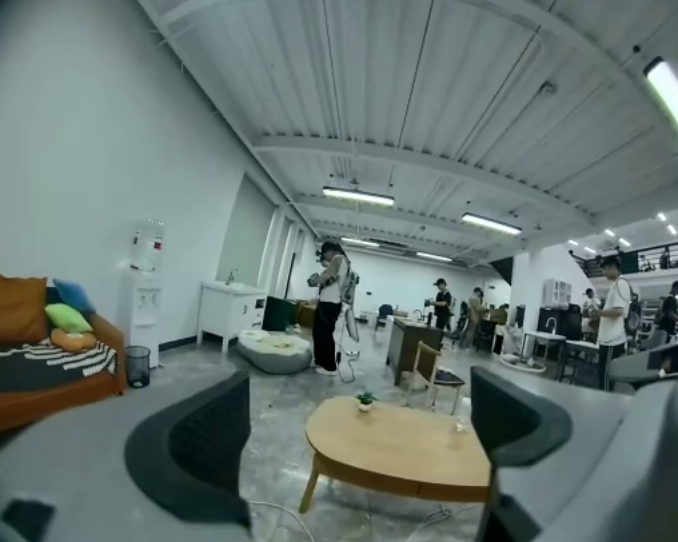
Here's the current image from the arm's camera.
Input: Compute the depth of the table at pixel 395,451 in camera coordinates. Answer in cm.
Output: Approx. 59.6 cm.
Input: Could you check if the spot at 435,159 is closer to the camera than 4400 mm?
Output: Yes.
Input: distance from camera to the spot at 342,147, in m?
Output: Approx. 2.328 m.
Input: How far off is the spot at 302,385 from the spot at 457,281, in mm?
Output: Approx. 4641 mm.
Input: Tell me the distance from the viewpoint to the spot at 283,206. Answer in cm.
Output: Approx. 432.2 cm.
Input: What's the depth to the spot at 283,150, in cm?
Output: Approx. 247.4 cm.
